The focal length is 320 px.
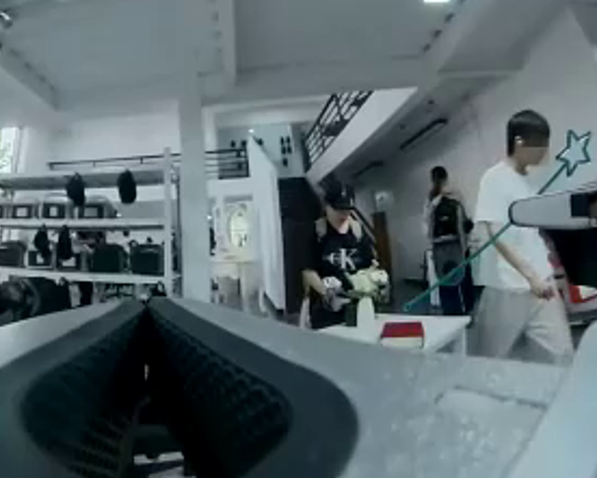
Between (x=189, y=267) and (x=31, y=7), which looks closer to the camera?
(x=31, y=7)

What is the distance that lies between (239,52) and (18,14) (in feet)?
6.28

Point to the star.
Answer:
(574,152)

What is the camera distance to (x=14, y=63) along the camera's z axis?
1.72 meters

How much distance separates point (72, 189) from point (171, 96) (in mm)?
1359

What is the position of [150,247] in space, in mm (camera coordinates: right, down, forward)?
(-1147, 115, 2497)

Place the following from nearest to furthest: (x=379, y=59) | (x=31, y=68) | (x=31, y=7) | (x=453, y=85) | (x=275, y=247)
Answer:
(x=31, y=7)
(x=31, y=68)
(x=379, y=59)
(x=453, y=85)
(x=275, y=247)

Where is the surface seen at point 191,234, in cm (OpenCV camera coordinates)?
(-91.2, -1.1, 283.6)

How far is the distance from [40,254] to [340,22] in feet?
10.26

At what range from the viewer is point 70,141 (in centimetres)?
466.8

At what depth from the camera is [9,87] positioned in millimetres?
2134

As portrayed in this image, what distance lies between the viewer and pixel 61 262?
227.4 centimetres

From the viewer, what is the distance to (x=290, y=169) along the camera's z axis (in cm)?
684.9

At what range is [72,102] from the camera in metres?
2.56

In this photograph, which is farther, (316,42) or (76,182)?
(316,42)

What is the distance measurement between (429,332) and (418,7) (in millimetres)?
2342

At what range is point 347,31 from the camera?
2.57 meters

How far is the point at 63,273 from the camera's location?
7.054 feet
